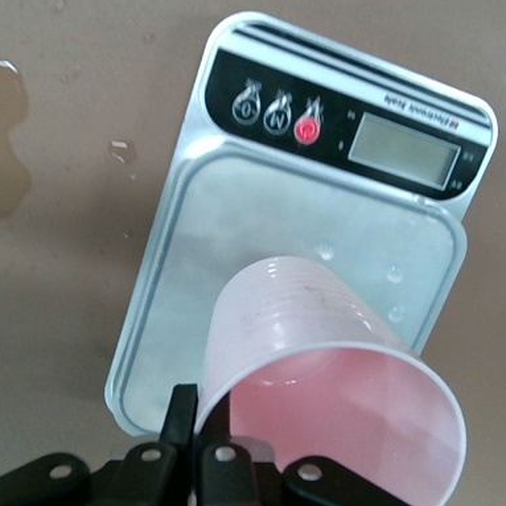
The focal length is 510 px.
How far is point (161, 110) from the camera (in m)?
0.233
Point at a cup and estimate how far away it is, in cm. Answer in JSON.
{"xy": [336, 390], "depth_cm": 19.6}
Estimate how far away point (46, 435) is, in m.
0.275
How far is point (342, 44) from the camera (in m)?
0.237
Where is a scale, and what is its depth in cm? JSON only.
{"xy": [387, 151], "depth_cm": 23.6}
